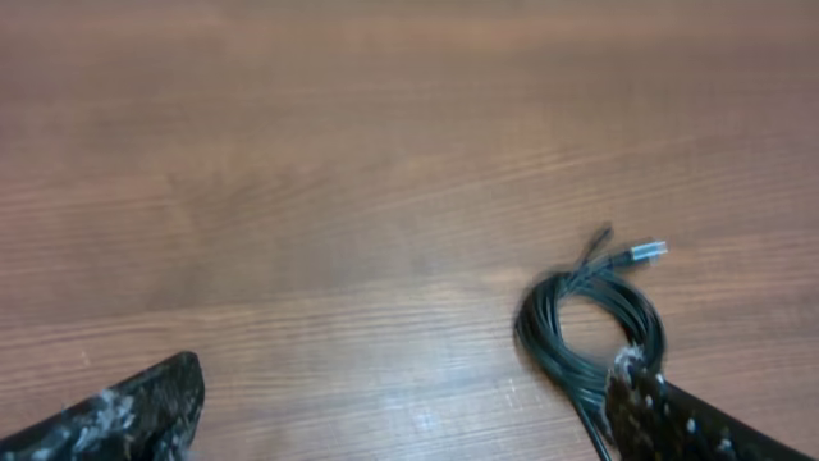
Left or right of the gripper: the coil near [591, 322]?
Looks like right.

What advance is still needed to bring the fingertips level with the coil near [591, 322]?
Looks like 17.7 cm.

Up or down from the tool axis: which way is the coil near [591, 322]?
It's down in the gripper's frame.

